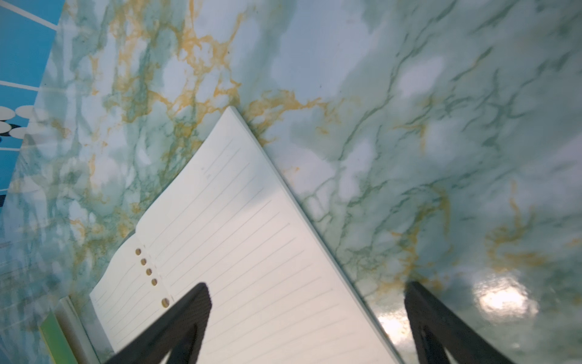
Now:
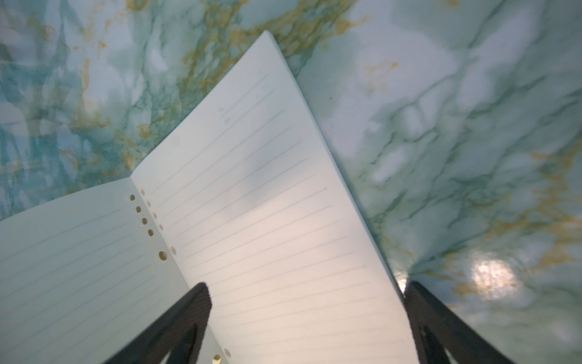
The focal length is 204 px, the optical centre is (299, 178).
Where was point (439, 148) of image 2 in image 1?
[334, 227]
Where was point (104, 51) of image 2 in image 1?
[106, 148]
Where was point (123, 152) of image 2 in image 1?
[120, 223]
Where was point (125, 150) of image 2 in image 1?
[121, 222]
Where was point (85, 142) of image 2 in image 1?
[91, 214]
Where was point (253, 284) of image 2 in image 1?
[221, 334]
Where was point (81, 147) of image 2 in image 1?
[87, 218]
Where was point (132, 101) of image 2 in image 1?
[126, 185]
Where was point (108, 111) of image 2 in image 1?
[108, 191]
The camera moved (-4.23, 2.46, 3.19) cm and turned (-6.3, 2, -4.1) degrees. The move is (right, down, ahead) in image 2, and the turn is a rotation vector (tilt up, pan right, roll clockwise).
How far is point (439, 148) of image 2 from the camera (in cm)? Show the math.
In image 1: (334, 227)
Lens distortion: small
Without the rotation = (334, 227) rotated by (6.3, -2, 4.1) degrees = (323, 206)
Parallax in x = 323 - 439 = -116 px
Pixels from centre = 323 - 299 = 24 px
Depth = (focal length * move right - pixels from centre * move ahead) / parallax = (204 * (-4.23) - 24 * 3.19) / (-116) = (-862.92 - 76.56) / (-116) = -939.48 / (-116) = 8.1 cm
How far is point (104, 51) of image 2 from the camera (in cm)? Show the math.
In image 1: (106, 148)
Lens distortion: small, but non-square pixels can throw off triangulation
Depth by eye: about 14.1 cm
